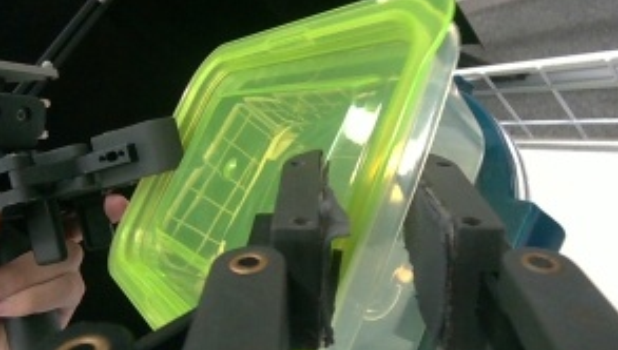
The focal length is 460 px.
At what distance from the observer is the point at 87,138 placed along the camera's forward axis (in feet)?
3.611

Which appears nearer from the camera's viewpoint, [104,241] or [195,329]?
[195,329]

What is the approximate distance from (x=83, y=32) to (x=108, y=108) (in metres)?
0.182

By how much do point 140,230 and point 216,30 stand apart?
111.3 centimetres

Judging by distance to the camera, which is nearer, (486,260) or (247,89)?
(486,260)

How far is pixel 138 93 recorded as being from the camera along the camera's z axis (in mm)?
1149

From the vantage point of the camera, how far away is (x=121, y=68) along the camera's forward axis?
111.1cm

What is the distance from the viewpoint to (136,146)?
8.04 inches

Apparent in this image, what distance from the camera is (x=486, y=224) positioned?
74 mm

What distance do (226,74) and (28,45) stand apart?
985 mm

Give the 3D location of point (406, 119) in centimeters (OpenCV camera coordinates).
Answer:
(2.1, -1.2, 9.7)

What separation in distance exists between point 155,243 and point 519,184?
17.1cm

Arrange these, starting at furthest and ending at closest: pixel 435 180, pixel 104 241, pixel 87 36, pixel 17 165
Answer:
pixel 87 36, pixel 104 241, pixel 17 165, pixel 435 180

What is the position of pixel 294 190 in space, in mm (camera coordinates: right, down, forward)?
(-3, 3, 89)

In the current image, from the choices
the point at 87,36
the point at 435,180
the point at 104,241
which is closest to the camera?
the point at 435,180

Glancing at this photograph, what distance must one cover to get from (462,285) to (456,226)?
1.0 cm

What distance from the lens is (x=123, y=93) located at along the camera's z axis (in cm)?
112.6

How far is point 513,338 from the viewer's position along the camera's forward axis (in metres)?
0.065

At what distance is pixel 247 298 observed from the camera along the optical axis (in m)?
0.063

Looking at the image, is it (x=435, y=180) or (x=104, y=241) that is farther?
(x=104, y=241)

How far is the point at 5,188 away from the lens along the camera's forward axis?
0.204 m

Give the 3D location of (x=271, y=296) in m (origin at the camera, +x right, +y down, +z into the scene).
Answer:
(-0.005, 0.016, 0.063)

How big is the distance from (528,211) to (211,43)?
1.222 metres
